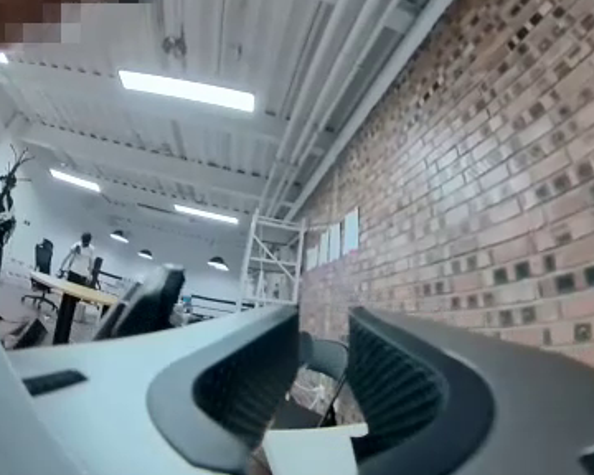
true distance the surface at (530, 48) to the surface at (177, 126)	3.72 m.
front-most of the surface at (345, 276), the surface at (396, 266)	The surface at (396, 266).
depth offset the surface at (177, 126) relative to the surface at (221, 108)	0.53 m.
